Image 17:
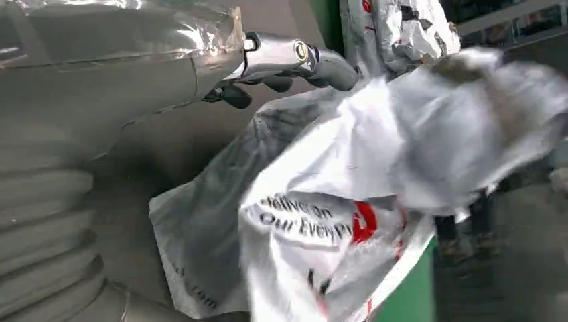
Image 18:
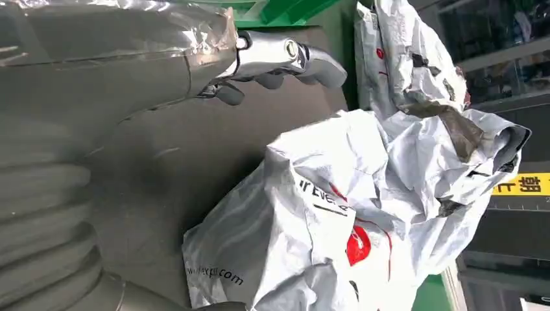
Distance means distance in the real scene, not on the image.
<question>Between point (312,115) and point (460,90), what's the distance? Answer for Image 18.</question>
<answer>Around 0.275m.</answer>
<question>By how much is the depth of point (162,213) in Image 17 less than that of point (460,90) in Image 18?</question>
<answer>0.261m.</answer>
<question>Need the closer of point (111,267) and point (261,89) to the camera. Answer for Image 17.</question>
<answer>Point (111,267).</answer>
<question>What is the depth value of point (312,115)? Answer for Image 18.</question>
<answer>Around 0.343m.</answer>
